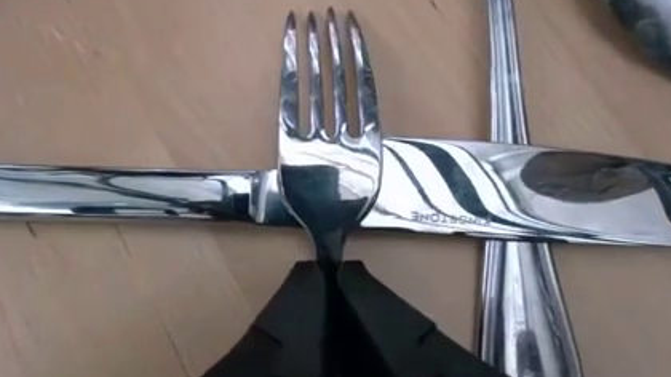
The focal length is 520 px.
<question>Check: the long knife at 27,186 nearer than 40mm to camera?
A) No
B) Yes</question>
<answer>A</answer>
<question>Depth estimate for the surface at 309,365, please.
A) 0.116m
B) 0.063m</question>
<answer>B</answer>
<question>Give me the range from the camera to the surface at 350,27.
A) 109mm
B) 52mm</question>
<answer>A</answer>
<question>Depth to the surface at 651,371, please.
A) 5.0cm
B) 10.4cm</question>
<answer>B</answer>
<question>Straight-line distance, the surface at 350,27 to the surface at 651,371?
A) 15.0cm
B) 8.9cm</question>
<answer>B</answer>
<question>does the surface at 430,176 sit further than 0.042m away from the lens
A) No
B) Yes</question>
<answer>B</answer>
